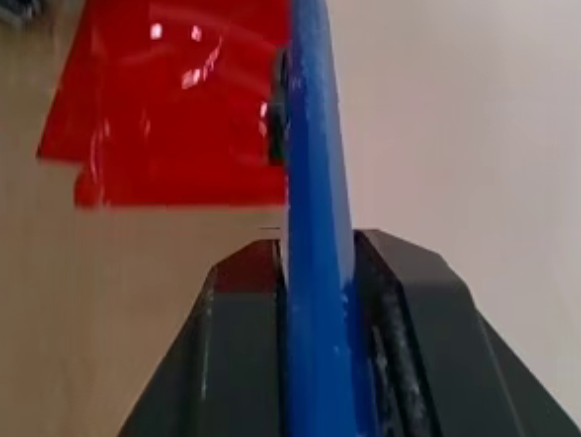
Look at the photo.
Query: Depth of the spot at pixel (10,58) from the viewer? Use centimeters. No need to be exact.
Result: 14
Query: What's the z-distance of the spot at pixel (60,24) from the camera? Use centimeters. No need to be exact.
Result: 14
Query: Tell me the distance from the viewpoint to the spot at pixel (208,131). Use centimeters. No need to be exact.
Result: 13
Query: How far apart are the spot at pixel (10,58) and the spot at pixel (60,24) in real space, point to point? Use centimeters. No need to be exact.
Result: 1
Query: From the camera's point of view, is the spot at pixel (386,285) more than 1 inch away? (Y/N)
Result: Y
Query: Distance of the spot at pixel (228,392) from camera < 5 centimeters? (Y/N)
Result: N
